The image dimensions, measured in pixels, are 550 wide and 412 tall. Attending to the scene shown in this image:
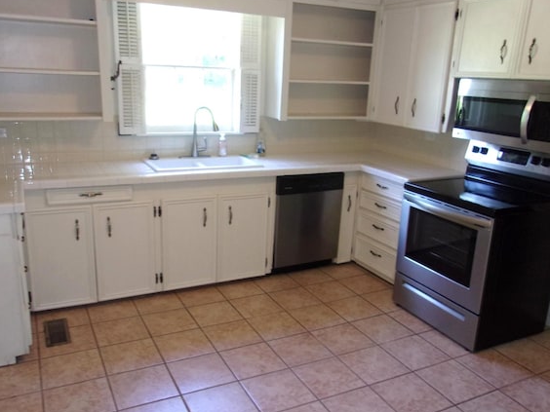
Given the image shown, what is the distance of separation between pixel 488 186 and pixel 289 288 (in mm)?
1572

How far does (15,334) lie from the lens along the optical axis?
8.49ft

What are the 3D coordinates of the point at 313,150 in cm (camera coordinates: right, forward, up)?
(35, 447, 50)

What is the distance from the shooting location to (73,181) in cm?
300

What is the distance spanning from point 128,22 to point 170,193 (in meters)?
1.23

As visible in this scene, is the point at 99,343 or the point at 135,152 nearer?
the point at 99,343

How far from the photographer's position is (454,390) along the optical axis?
257 cm

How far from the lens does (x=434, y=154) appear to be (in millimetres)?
4062

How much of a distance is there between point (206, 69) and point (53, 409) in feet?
8.66

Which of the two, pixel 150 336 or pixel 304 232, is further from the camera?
pixel 304 232

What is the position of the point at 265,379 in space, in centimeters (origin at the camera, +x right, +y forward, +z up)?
(-5, 259, -92)

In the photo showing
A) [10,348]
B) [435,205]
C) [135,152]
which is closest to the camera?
[10,348]

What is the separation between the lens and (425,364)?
110 inches

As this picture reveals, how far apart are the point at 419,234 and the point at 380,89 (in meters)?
1.46

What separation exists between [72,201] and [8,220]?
618 millimetres

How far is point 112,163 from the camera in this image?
11.7 ft

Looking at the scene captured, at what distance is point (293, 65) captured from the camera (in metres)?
4.21

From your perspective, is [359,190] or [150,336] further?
[359,190]

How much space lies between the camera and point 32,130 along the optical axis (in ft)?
11.2

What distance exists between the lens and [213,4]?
3421 mm

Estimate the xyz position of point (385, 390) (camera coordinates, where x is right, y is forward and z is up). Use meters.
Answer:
(0.58, 2.54, -0.96)

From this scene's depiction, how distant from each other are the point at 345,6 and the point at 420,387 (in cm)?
290

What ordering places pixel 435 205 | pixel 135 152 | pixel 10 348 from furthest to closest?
pixel 135 152
pixel 435 205
pixel 10 348
